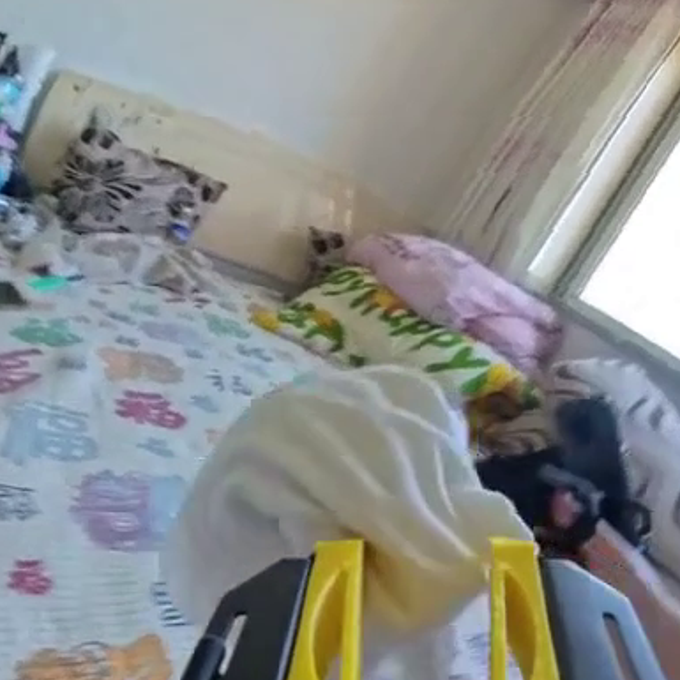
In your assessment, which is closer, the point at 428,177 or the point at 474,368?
the point at 474,368

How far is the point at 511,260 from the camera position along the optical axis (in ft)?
7.166

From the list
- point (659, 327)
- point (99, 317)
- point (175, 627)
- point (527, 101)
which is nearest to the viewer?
point (175, 627)

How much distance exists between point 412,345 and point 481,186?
1.186 m

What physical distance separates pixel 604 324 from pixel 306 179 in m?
1.514

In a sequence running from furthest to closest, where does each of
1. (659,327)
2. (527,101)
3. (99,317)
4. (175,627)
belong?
(527,101) > (659,327) > (99,317) > (175,627)

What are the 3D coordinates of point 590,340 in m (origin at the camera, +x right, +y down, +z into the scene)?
(0.945, -0.048, 1.783)

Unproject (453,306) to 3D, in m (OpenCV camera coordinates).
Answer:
(0.376, -0.123, 1.699)

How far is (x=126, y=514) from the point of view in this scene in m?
0.584

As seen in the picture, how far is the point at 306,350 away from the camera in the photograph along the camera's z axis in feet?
5.529

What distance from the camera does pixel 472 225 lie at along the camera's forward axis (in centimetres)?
242.3

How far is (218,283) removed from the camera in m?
2.028

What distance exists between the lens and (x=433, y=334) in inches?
66.18

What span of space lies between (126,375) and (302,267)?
1.624m

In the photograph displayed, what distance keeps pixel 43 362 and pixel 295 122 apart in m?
1.841

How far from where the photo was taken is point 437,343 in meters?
1.638

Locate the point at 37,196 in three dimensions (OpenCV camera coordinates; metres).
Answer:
(-1.110, -0.609, 1.731)

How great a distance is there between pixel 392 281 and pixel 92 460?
1.451m

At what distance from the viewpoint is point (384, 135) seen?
253.5 centimetres

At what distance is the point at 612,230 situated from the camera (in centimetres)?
211.6

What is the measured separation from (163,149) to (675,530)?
7.525 ft

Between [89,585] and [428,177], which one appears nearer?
[89,585]

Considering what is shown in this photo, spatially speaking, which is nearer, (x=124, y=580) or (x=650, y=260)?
(x=124, y=580)
